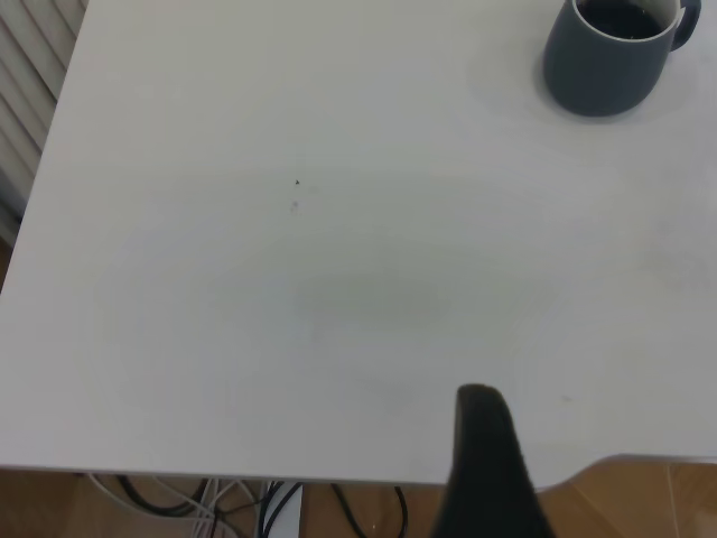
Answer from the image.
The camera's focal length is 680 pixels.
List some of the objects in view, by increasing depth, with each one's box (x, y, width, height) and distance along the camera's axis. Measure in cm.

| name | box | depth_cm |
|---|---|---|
| dark gray mug | [543, 0, 158, 117] | 52.9 |
| white radiator | [0, 0, 87, 239] | 76.8 |
| black cable | [117, 475, 90, 43] | 144.9 |

